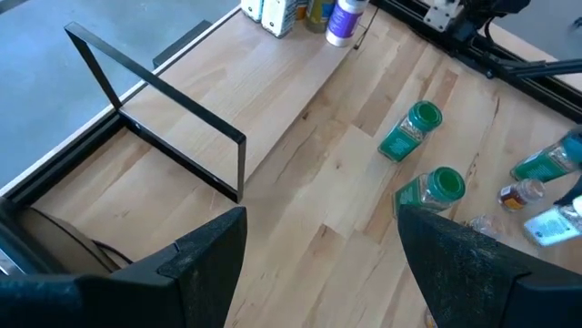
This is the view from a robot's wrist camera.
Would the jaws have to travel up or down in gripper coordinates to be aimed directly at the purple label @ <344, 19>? up
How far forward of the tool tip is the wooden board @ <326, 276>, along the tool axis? 22.3 cm
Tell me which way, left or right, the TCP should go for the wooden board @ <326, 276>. right
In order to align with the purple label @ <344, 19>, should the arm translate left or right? right
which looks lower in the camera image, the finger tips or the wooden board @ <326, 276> the wooden board @ <326, 276>
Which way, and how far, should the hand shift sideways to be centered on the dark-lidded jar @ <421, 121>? right by 16.5 cm
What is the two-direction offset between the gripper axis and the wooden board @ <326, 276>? right by 3.3 cm, down by 21.6 cm
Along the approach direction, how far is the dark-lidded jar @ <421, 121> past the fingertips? 30.2 cm
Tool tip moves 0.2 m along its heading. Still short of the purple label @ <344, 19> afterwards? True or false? true
